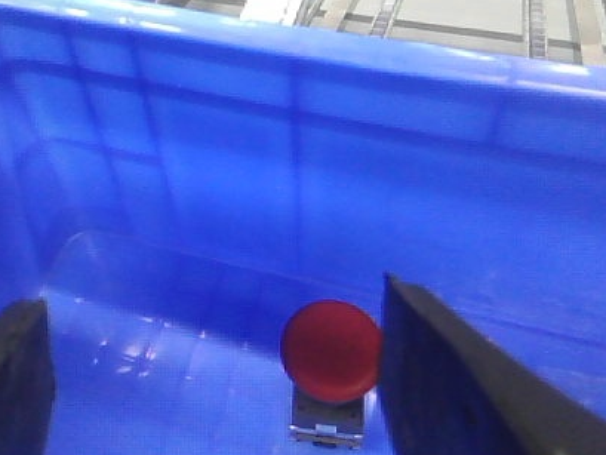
Distance from the claw tips to the red button is estimated at 17.0 cm.
